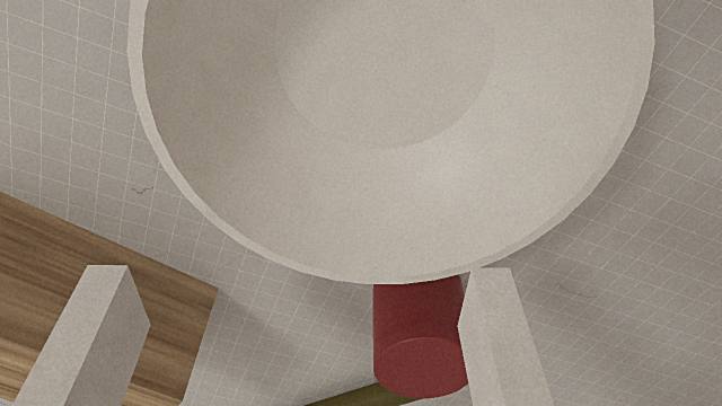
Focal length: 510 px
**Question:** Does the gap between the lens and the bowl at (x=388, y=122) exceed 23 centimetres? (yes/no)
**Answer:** no

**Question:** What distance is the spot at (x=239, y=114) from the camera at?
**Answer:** approx. 13.9 centimetres

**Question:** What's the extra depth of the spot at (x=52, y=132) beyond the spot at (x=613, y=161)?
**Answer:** approx. 3.9 centimetres

